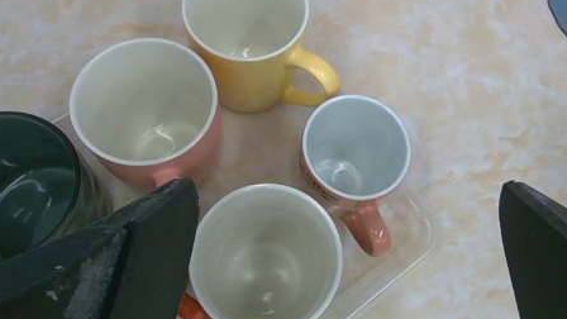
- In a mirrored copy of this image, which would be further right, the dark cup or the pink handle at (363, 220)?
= the dark cup
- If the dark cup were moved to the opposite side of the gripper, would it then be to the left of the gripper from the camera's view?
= no
